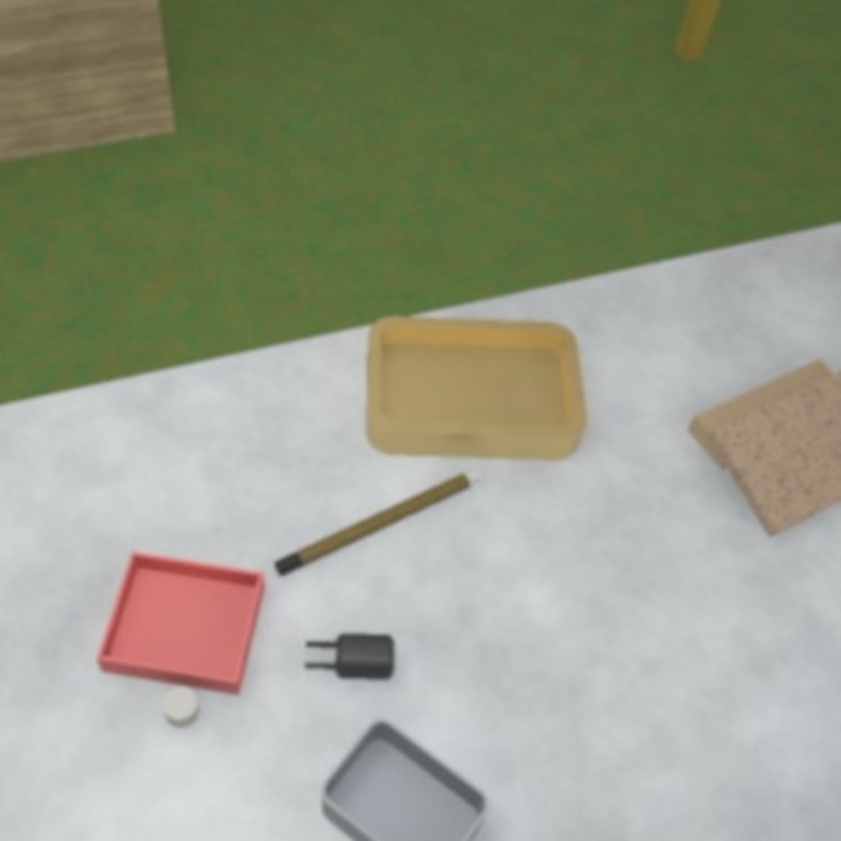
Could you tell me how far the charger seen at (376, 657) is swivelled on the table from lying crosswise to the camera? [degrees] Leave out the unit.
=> 1
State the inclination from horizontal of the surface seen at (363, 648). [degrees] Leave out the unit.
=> 1
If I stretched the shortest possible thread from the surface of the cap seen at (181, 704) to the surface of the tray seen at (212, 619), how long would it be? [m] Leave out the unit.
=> 0.005
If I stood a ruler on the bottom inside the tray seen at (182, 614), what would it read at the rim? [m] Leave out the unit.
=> 0.016
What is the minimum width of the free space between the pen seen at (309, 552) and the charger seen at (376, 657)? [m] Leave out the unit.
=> 0.047
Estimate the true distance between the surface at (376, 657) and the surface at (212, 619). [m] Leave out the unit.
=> 0.100
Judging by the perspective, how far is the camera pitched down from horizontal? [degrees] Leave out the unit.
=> 53
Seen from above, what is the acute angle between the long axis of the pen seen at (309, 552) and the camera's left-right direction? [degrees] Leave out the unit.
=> 32
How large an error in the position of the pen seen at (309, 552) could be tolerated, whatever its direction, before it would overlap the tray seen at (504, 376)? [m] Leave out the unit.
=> 0.013
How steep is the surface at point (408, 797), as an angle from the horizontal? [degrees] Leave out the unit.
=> 0
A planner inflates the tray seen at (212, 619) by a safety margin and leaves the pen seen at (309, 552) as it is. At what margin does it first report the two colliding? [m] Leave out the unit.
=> 0.010
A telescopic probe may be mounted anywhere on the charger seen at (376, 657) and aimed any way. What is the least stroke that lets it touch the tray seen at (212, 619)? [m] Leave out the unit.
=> 0.032
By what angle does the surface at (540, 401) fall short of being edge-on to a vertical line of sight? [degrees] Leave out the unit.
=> 90
